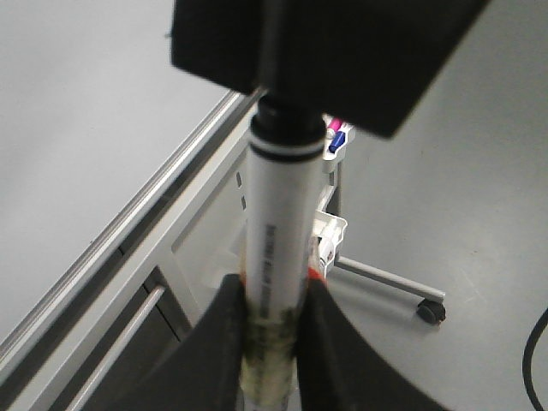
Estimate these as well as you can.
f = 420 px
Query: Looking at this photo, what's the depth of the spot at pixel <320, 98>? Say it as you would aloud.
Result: Six centimetres.
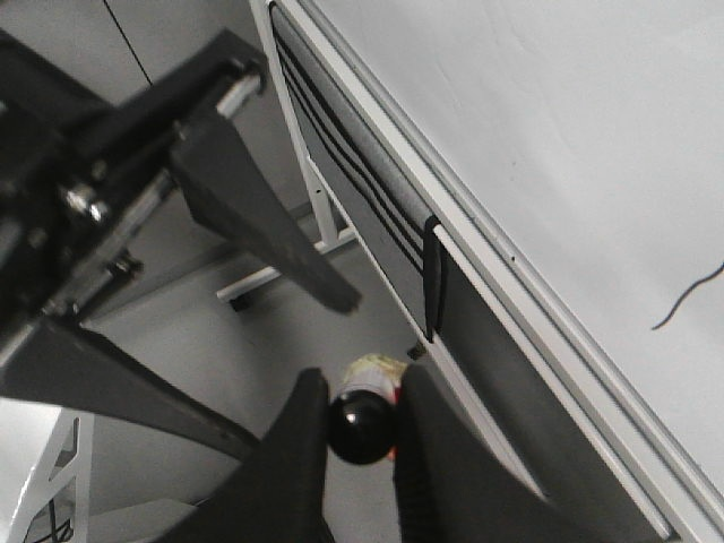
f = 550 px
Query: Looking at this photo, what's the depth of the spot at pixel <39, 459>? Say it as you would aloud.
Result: Forty-six centimetres.
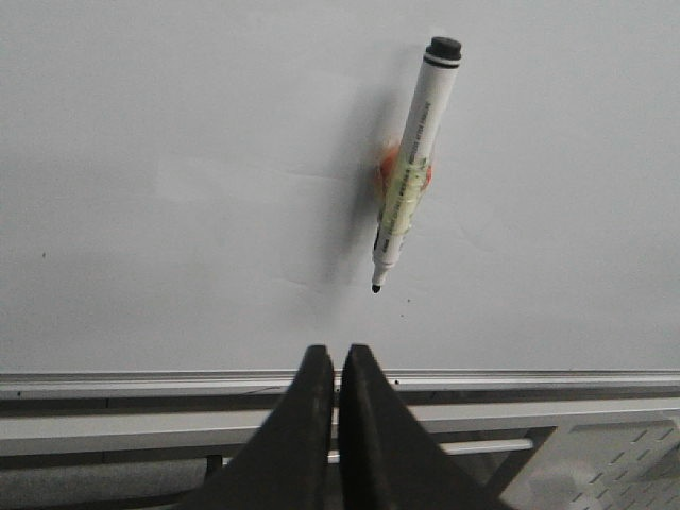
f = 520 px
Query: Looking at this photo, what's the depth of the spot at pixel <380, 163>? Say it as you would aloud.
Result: Twenty-six centimetres.
